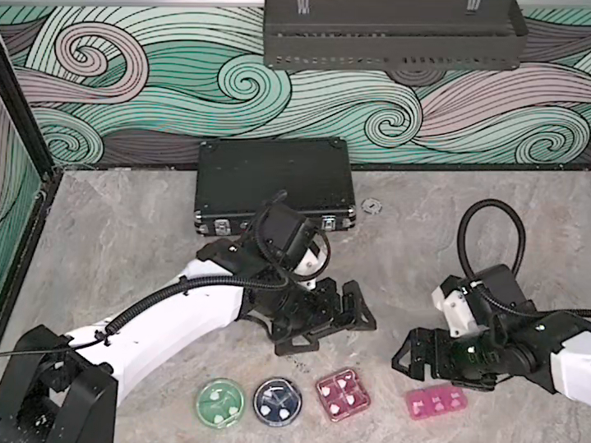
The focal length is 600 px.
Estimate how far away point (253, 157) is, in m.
1.199
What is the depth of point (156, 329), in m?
0.526
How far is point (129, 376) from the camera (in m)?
0.499
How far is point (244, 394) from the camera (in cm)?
91.3
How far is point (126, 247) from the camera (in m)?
1.117
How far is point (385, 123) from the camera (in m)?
1.209
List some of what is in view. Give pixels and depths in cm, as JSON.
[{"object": "round dark blue pillbox", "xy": [275, 402], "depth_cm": 90.4}, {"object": "round green pillbox", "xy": [220, 402], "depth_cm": 90.3}, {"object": "dark pink square pillbox", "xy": [342, 394], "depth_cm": 91.1}, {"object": "black hard carrying case", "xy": [307, 180], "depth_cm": 115.4}]
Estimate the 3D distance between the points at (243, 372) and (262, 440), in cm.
11.3
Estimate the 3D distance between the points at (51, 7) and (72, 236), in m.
0.411
